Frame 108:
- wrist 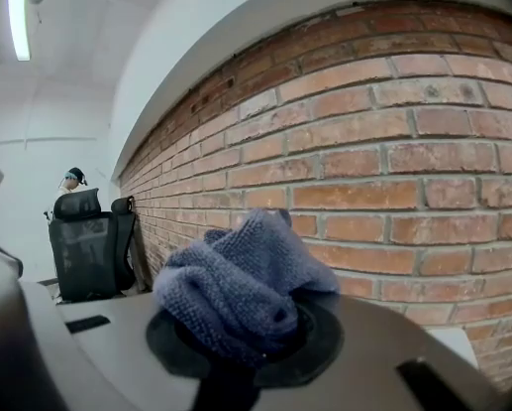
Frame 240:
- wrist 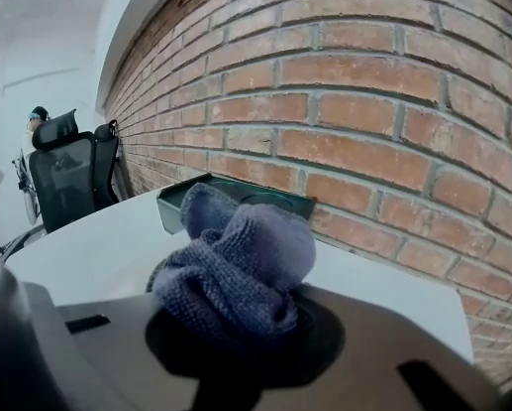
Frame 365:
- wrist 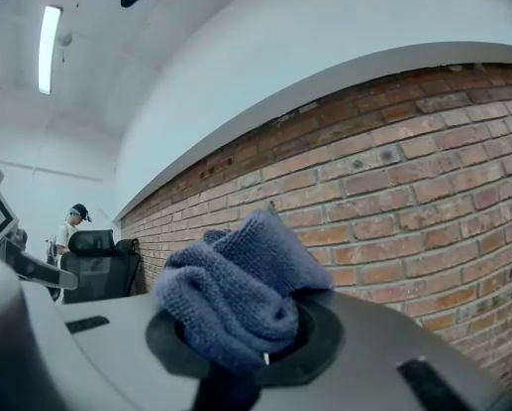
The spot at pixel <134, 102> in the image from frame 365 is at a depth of 64.8 in.
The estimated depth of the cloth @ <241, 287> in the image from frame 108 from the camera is 2.4 in.
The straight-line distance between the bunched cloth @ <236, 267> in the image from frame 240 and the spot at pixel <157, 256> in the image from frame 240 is 8.6 in.
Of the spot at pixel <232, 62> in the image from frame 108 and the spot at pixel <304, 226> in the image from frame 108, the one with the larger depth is the spot at pixel <232, 62> in the image from frame 108.
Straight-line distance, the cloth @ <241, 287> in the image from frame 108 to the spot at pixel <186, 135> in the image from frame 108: 24.3 in.
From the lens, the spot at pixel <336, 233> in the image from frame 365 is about 15.1 in away.
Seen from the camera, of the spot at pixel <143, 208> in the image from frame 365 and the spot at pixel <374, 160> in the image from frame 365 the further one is the spot at pixel <143, 208> in the image from frame 365.
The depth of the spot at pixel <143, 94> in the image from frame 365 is 61.3 in.
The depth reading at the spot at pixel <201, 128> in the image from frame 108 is 18.3 in.
